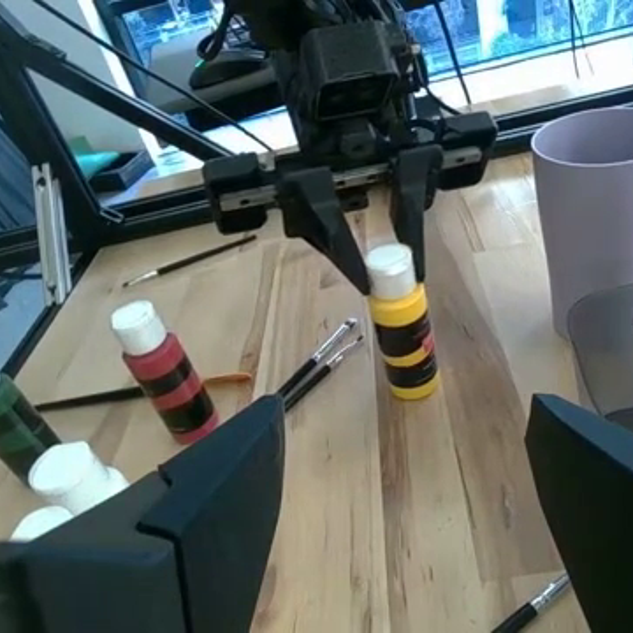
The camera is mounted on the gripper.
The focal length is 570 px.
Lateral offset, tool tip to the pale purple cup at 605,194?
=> right by 4.4 in
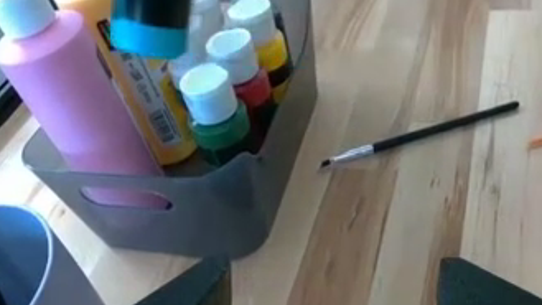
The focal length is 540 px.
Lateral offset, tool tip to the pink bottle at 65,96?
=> left by 4.9 in
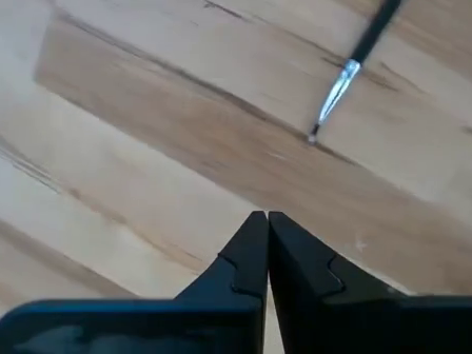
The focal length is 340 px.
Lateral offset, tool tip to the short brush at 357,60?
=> right by 1.6 in
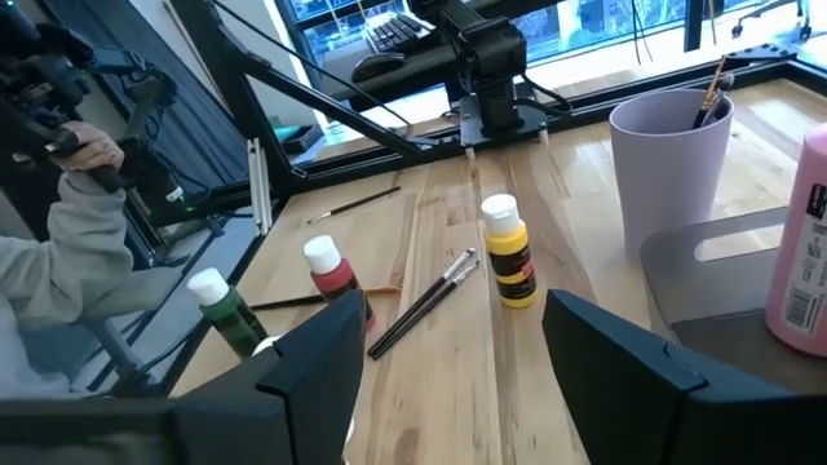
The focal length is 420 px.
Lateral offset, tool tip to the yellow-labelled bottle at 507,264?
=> right by 2.2 in
